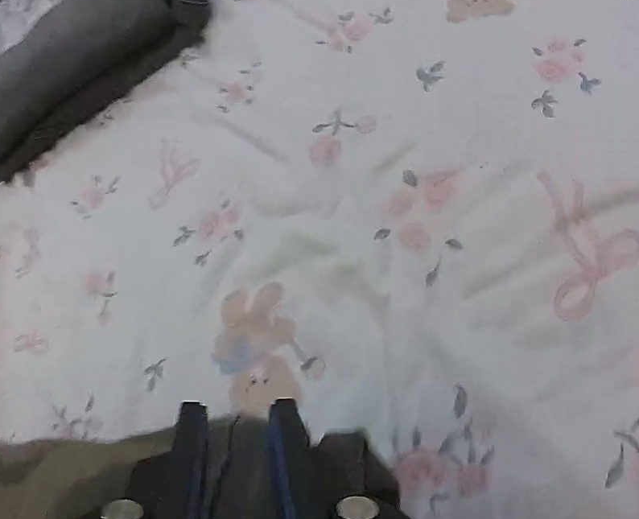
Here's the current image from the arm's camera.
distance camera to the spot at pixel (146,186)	32.8 cm
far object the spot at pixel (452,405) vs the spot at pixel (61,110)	the spot at pixel (61,110)
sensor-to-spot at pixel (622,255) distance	17.1 cm
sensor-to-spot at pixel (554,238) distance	18.8 cm
